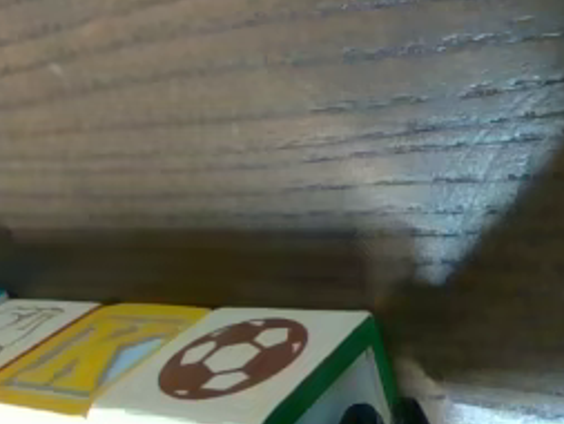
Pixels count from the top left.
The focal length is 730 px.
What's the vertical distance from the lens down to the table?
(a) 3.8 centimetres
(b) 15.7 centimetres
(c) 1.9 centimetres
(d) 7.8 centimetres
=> d
